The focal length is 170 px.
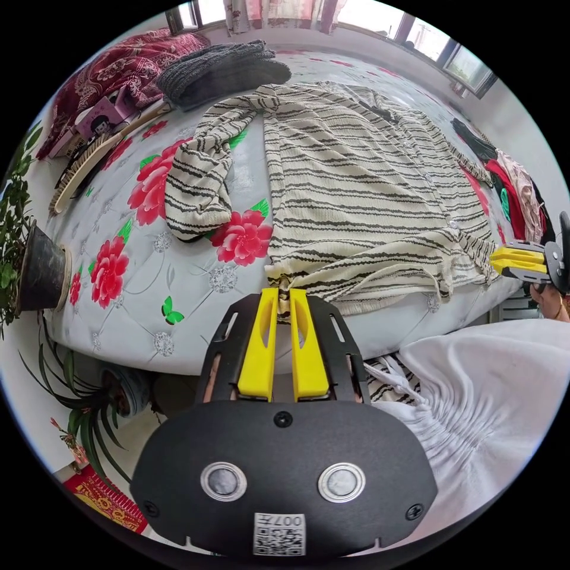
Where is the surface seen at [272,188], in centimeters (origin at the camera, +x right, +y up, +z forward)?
(-2.1, 15.3, 22.5)

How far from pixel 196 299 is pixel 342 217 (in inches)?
9.00

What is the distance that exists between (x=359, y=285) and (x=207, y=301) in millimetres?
194

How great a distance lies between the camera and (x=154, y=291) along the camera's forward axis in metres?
0.203

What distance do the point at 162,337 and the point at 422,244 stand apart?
1.330ft

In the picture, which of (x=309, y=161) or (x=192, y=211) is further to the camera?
(x=309, y=161)

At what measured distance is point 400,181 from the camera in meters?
0.226

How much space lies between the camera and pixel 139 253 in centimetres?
21.3

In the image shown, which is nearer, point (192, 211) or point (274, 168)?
point (192, 211)

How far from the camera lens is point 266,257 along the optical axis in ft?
0.691

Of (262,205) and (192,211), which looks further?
(262,205)

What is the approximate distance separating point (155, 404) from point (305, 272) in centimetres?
111.7

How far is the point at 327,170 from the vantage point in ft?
0.758

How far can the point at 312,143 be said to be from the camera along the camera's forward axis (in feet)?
0.778

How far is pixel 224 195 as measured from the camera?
20.7 centimetres

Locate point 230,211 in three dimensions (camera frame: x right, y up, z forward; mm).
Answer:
(-77, 107, 206)

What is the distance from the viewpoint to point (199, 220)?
0.604ft

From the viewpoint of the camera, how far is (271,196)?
22.6 cm

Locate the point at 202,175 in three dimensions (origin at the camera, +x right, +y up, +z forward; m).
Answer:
(-0.129, 0.174, 0.200)

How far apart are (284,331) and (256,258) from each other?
98 mm
